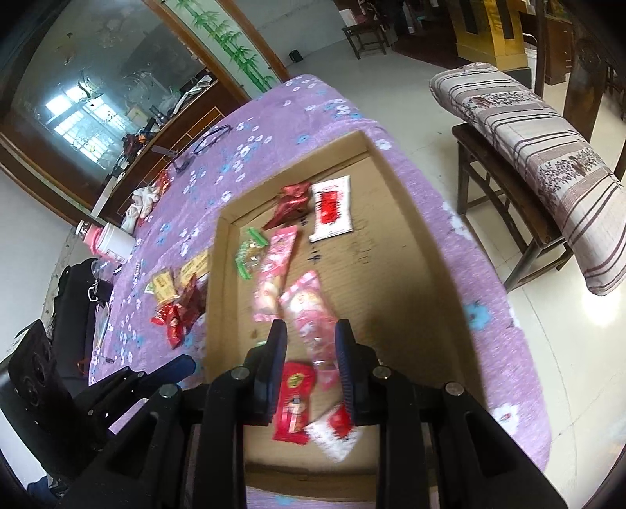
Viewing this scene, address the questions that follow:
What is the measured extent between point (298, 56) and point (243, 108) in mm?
3918

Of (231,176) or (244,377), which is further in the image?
(231,176)

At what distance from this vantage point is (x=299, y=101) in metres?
0.418

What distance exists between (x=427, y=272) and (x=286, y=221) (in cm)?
14.4

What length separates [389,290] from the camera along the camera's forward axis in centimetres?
17.5

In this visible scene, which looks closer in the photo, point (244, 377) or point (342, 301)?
point (244, 377)

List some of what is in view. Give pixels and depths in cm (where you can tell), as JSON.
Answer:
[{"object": "shallow cardboard tray", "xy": [395, 235], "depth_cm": 19.2}, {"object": "black bag", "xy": [78, 298]}, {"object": "white cup", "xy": [114, 242], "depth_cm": 48.6}, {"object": "wooden chair", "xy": [516, 189]}]

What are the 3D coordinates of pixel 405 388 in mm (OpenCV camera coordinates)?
(31, 41, 66)

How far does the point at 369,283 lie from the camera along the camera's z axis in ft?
0.610

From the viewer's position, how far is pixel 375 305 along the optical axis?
17.6 cm

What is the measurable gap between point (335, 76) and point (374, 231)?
281.5cm

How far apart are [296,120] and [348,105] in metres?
0.104

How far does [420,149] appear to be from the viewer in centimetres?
114.6

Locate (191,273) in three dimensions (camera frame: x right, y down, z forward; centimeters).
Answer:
(-17.2, 1.5, 31.6)

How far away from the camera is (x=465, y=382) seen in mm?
118

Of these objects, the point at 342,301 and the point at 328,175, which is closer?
the point at 342,301

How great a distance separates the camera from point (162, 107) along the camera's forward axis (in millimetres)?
979

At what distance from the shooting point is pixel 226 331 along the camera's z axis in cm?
23.0
